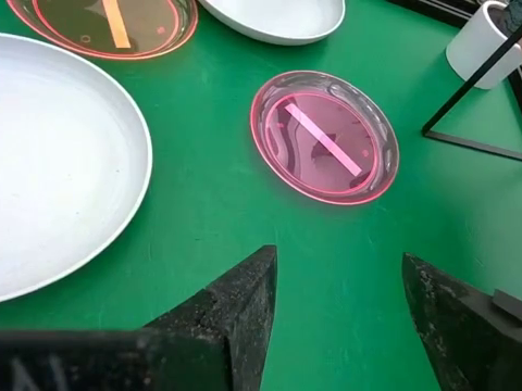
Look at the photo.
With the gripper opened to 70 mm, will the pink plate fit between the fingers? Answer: Nope.
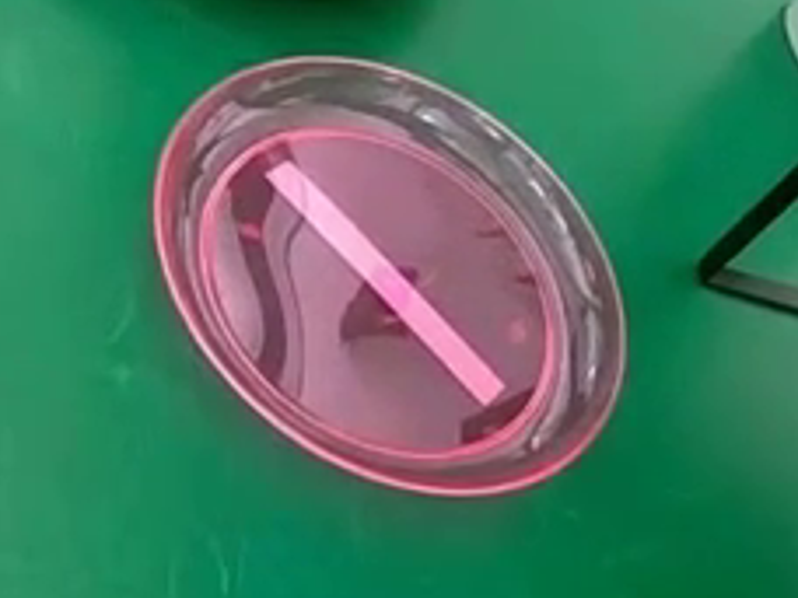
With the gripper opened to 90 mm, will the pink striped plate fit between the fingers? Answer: Nope.
